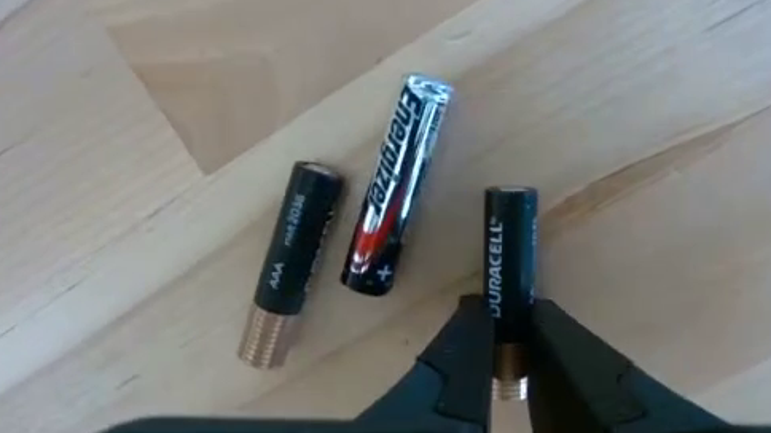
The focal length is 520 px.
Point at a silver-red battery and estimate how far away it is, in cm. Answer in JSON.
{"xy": [399, 182], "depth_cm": 9.5}
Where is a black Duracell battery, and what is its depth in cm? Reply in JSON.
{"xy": [510, 260], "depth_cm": 9.7}
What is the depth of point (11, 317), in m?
0.112
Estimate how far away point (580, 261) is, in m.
0.104
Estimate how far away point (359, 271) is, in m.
0.099
